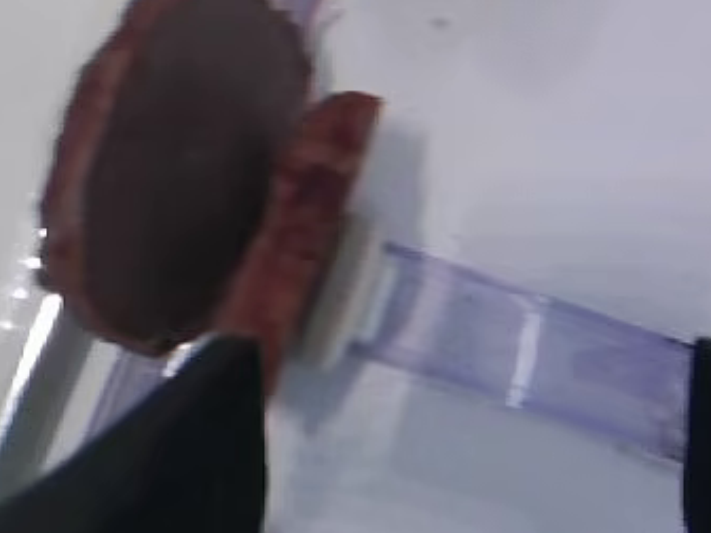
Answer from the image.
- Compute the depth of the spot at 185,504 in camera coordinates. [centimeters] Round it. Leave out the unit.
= 10
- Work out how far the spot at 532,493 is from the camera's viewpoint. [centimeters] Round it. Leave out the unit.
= 31
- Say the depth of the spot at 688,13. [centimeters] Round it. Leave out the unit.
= 31
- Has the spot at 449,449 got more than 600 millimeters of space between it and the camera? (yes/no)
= No.
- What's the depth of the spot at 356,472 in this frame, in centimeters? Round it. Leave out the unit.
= 31
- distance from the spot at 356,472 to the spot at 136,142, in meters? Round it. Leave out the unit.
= 0.13
